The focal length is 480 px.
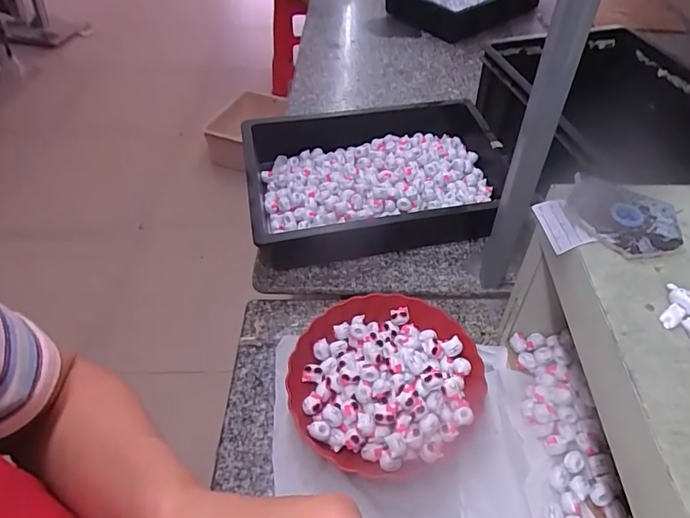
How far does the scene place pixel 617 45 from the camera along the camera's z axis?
99.3 cm

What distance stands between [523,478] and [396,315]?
0.848 feet

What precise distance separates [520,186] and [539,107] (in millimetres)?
116

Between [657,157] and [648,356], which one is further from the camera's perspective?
[657,157]

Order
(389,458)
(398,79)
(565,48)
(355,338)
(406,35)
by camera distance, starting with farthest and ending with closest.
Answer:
(406,35) > (398,79) > (355,338) > (389,458) > (565,48)

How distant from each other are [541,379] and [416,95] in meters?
0.800

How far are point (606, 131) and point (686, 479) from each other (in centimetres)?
91.9

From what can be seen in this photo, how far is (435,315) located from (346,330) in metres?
0.129

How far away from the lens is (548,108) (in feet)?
1.703

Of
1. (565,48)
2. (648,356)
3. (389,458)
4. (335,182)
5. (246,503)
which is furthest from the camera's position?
(335,182)

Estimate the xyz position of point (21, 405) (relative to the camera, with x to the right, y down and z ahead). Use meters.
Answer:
(-0.175, 0.079, 0.280)

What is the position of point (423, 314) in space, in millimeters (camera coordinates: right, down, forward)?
(114, 79, 690)

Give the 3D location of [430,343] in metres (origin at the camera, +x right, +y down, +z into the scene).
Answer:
(0.117, 0.114, 0.655)

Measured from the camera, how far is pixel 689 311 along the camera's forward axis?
0.365 m

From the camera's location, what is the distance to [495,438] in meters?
0.600

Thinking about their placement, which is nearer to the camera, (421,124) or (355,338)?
(355,338)

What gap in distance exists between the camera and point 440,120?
969 mm

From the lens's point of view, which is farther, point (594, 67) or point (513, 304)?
point (594, 67)

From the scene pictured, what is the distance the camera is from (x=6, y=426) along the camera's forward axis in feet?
0.901

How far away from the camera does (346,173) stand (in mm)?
878

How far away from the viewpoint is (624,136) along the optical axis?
1.001 meters

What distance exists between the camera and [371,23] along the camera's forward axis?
1.508 m

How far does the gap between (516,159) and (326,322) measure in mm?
333
